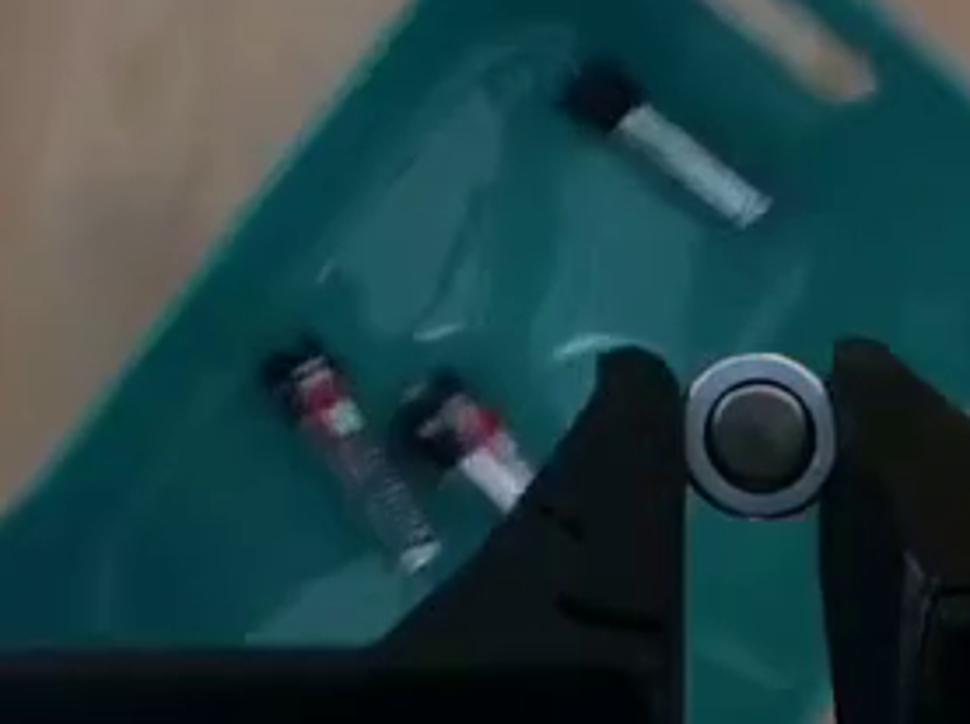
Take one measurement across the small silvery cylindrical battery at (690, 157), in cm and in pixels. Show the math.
Real size ≈ 4.4 cm
Endpoints: (572, 77), (766, 209)
Apparent size = √((766 - 572)² + (209 - 77)²) = 235 px
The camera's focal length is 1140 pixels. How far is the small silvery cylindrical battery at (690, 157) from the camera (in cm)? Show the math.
Distance = focal length · real size / apparent size = 1140 · 4.4 / 235 = 21.3 cm
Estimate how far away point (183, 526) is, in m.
0.184
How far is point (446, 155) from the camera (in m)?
0.204
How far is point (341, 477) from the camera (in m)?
0.192
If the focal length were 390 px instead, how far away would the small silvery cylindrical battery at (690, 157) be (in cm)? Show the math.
Distance = focal length · real size / apparent size = 390 · 4.4 / 235 = 7.3 cm
